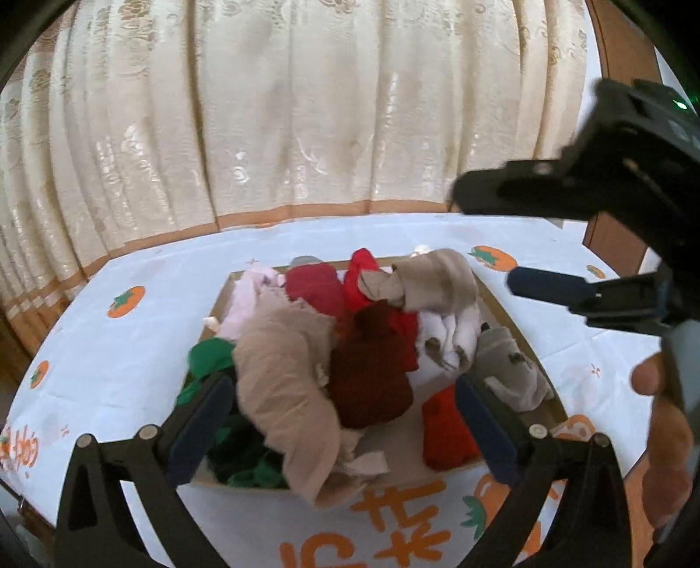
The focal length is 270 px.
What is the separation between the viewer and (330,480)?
4.95 inches

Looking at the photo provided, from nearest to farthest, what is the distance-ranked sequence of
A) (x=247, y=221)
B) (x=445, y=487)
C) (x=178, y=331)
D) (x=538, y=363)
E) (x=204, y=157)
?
1. (x=445, y=487)
2. (x=538, y=363)
3. (x=178, y=331)
4. (x=204, y=157)
5. (x=247, y=221)

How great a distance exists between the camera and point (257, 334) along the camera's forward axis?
0.557 ft

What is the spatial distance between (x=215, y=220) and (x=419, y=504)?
57.6cm

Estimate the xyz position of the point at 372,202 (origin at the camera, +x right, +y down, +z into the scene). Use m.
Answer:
(0.062, -0.197, 0.525)

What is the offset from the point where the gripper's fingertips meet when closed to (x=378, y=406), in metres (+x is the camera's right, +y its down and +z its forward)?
(0.024, 0.036, 0.034)

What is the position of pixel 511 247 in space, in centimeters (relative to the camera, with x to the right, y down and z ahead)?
(31.1, -9.5, 41.6)

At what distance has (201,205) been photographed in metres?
0.471

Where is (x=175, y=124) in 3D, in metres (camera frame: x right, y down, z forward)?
(-0.309, -0.323, 0.344)

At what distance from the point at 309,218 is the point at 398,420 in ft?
1.441

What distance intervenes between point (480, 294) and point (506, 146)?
0.398m

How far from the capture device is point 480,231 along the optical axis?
0.468 meters

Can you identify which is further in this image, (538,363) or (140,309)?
(140,309)

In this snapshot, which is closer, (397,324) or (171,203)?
(397,324)

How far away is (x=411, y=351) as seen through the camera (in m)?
0.203

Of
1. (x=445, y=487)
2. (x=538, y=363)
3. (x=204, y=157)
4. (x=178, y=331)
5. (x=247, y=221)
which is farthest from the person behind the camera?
(x=247, y=221)

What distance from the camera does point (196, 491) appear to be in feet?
0.465

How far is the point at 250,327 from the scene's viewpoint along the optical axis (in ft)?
0.588

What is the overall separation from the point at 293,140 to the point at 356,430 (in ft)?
1.514

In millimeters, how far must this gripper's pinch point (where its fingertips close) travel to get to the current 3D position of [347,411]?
50

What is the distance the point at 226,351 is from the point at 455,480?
199 millimetres

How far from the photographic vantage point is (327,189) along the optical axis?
49.6cm

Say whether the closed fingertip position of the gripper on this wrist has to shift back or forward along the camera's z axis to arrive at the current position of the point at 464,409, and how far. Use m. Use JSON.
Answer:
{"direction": "back", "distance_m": 0.036}

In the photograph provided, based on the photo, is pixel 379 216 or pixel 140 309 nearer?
pixel 140 309

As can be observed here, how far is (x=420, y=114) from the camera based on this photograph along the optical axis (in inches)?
15.79

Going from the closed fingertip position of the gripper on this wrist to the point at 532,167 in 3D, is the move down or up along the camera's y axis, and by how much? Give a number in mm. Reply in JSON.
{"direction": "up", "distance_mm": 76}

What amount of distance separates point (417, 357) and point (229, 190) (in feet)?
1.514
